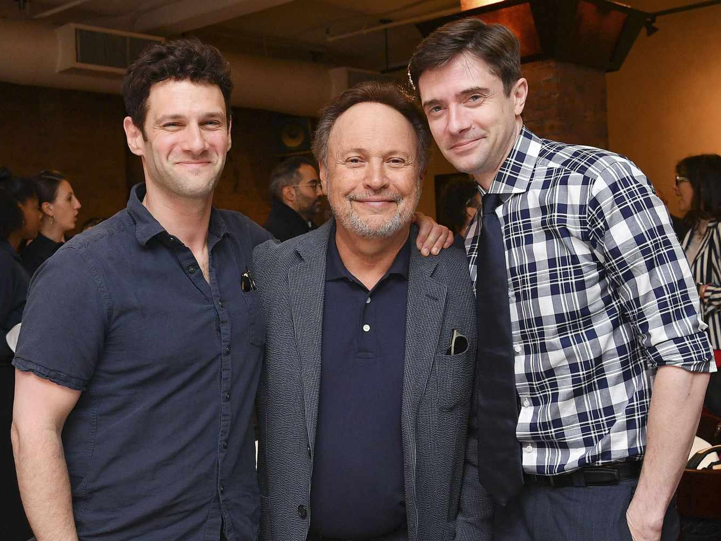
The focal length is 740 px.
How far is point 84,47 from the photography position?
662 cm

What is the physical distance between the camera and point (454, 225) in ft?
16.4

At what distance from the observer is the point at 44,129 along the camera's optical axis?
7.94 metres

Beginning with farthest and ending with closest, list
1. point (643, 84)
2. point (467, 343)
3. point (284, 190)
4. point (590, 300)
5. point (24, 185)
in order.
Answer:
point (643, 84), point (284, 190), point (24, 185), point (467, 343), point (590, 300)

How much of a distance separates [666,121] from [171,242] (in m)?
7.22

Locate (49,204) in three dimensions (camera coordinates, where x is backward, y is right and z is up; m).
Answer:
(-4.25, -1.78, 0.38)

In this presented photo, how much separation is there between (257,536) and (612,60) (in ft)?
17.0

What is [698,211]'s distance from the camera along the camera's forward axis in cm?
404

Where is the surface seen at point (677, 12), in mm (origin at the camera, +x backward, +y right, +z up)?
(-7538, 3241, 2635)

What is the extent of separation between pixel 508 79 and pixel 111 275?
1007 mm

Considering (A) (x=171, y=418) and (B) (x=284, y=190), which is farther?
(B) (x=284, y=190)

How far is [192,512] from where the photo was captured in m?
1.65

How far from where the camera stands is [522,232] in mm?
1635

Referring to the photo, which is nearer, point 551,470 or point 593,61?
point 551,470

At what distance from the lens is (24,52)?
640 centimetres

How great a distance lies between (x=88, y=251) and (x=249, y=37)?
8.08m

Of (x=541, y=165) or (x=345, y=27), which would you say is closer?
(x=541, y=165)

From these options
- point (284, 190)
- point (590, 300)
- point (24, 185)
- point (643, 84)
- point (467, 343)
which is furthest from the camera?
point (643, 84)

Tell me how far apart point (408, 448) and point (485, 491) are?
256mm

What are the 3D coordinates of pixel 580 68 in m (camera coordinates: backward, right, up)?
(-5.72, 1.71, 1.56)

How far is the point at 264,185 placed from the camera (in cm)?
1008

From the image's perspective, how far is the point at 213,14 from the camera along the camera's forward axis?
23.0ft

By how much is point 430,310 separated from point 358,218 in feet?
0.99
